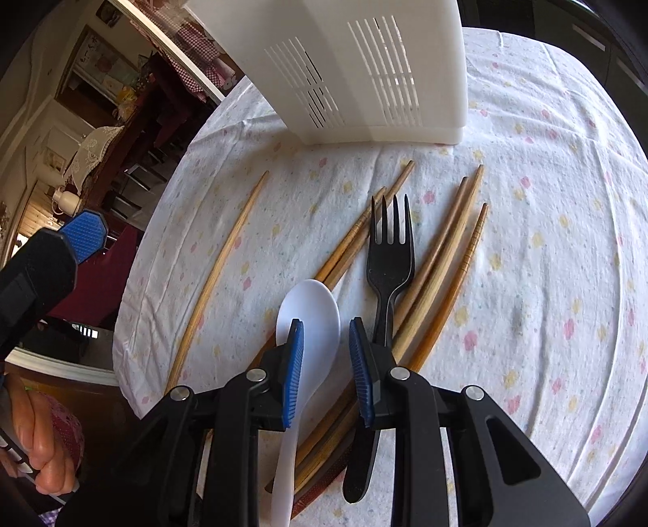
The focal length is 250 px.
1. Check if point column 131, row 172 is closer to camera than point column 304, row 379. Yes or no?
no
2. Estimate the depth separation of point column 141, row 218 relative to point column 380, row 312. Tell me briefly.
195.1cm more distance.
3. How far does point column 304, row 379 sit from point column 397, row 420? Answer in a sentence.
The distance is about 7.0cm.
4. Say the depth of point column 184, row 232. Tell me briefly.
Around 23.1cm.
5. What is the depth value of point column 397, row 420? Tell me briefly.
Around 6.3cm.
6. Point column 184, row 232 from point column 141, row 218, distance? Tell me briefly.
Close to 257.8cm.
